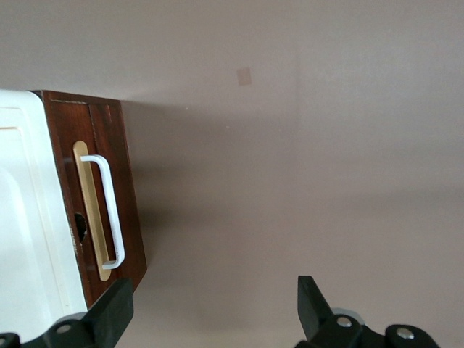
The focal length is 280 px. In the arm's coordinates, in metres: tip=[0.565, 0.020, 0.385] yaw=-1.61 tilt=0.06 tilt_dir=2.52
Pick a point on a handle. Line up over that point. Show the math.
Handle: at (113, 209)
Spot straight below the gripper: (233, 162)
Gap right in the picture ~ -0.167 m
Gap up in the picture ~ -0.044 m
Picture right, in the arm's axes = (cos(yaw), sin(yaw)) = (cos(-1.61), sin(-1.61)) = (-0.039, -0.999)
Picture up, in the arm's axes = (-sin(yaw), cos(yaw)) = (0.999, -0.039)
Move = gap right * picture right + gap up * picture up = -0.167 * (-0.039, -0.999) + (-0.044) * (0.999, -0.039) = (-0.037, 0.169) m
New position = tip + move = (0.565, 0.020) + (-0.037, 0.169) = (0.528, 0.189) m
Length of the move = sqrt((-0.037)**2 + 0.169**2) = 0.173 m
Lined up to begin with (within 0.02 m)? 0.173 >= 0.02, so no
